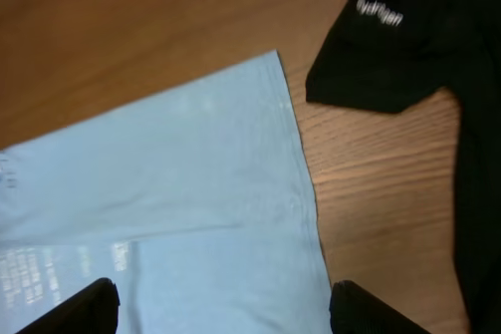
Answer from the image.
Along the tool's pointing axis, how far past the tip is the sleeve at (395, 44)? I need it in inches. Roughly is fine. 11 inches
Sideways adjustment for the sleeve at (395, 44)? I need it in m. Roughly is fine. 0.17 metres right
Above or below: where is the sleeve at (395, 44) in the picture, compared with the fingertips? above
